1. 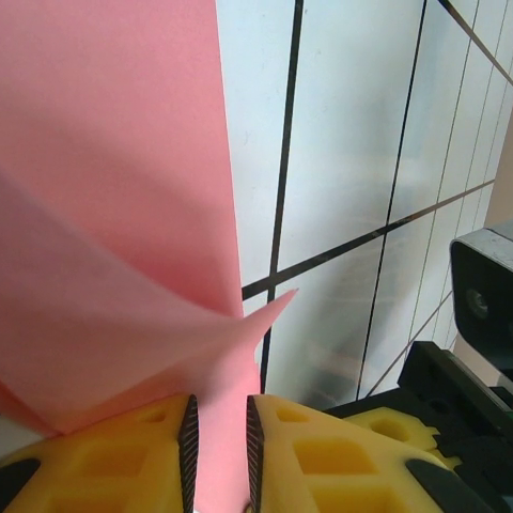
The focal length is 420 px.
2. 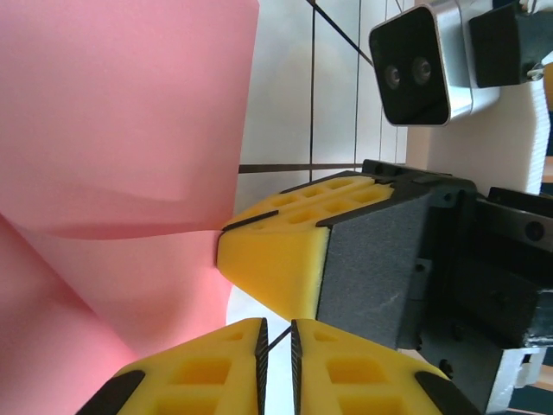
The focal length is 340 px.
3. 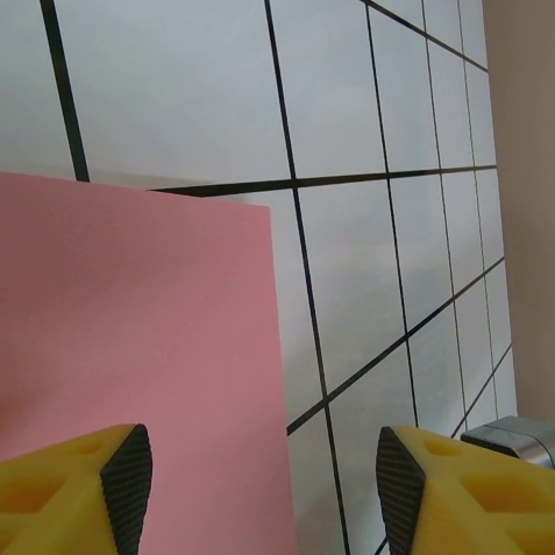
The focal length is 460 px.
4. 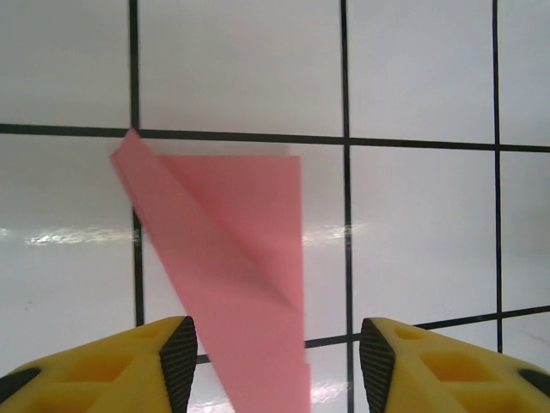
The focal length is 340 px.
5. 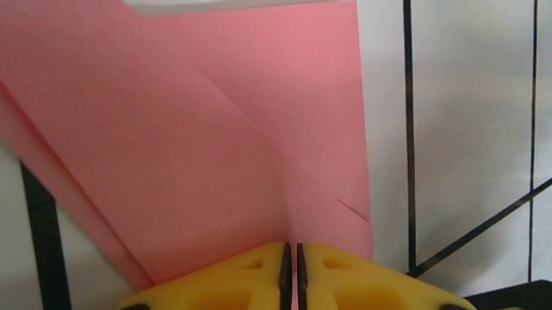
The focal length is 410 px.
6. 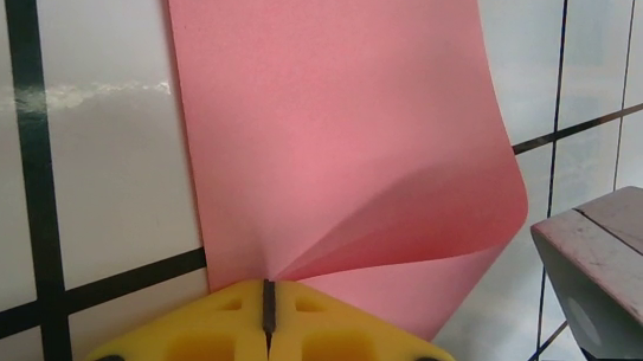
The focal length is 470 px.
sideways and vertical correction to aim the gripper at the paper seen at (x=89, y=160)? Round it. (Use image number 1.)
2 centimetres left and 6 centimetres up
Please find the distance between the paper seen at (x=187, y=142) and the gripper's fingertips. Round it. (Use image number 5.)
4 centimetres
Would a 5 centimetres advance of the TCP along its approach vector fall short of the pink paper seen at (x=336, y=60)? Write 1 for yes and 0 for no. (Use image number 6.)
0
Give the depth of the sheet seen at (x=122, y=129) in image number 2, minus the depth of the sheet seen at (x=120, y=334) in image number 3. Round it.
-3 centimetres
